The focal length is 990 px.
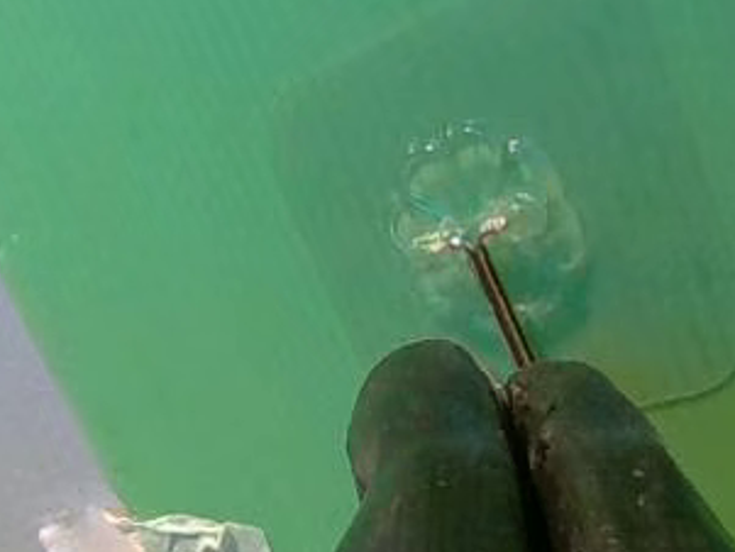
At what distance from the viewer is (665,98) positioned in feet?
0.381

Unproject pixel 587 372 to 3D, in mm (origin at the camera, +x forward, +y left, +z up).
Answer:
(100, -23, -10)

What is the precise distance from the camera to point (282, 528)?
0.180 meters

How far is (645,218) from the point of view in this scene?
0.122 meters

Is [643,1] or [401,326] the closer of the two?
[643,1]

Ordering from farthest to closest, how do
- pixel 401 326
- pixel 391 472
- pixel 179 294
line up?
pixel 179 294
pixel 401 326
pixel 391 472

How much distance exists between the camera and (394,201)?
13.9 cm

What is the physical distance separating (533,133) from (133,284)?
0.268 ft

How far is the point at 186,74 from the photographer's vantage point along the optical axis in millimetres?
151

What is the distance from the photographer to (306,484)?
17.2 cm

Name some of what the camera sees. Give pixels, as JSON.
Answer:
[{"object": "clear hook", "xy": [484, 213]}]

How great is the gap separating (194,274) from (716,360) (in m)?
0.085

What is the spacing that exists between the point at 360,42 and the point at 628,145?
0.038 metres

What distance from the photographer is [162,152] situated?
16.0 centimetres

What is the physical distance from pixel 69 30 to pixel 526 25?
0.253ft

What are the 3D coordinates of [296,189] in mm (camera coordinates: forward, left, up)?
(148, 10, 13)

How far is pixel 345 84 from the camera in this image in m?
0.137

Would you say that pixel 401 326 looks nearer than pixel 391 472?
No
